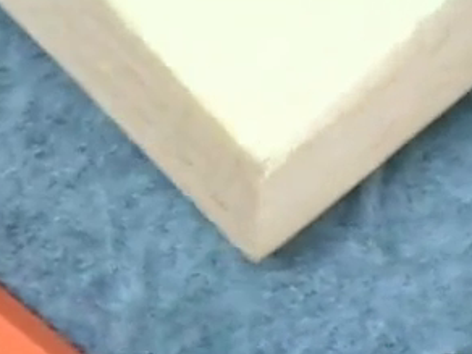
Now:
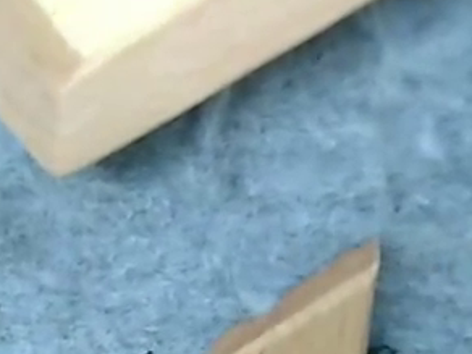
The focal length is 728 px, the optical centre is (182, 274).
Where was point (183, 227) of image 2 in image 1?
[350, 299]
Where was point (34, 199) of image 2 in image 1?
[216, 299]
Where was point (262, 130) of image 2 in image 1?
[409, 199]
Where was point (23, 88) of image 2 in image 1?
[226, 187]
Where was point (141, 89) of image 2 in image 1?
[323, 169]
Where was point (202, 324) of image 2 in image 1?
out of view
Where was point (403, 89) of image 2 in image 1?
out of view
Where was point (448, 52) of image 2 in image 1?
out of view
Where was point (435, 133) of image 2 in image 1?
out of view
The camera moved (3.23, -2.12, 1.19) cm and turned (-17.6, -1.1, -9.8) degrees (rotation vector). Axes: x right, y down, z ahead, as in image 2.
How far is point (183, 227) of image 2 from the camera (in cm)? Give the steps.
Match in image 1: (350, 299)
Lens distortion: small
Corrected for the turn = (350, 299) rotated by (17.6, 1.1, 9.8) degrees = (383, 102)
Parallax in x = 383 − 183 = 200 px
Pixels from centre = 383 − 182 = 201 px
Depth = (focal length × move right − pixels from centre × move ahead) / parallax = (728 × 3.23 − 201 × 1.19) / 200 = (2351.44 − 239.19) / 200 = 2112.25 / 200 = 10.6 cm
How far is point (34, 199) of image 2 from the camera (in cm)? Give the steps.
Match in image 1: (216, 299)
Lens distortion: small
Corrected for the turn = (216, 299) rotated by (17.6, 1.1, 9.8) degrees = (246, 78)
Parallax in x = 246 − 34 = 212 px
Pixels from centre = 246 − 182 = 64 px
Depth = (focal length × move right − pixels from centre × move ahead) / parallax = (728 × 3.23 − 64 × 1.19) / 212 = (2351.44 − 76.16) / 212 = 2275.28 / 212 = 10.7 cm
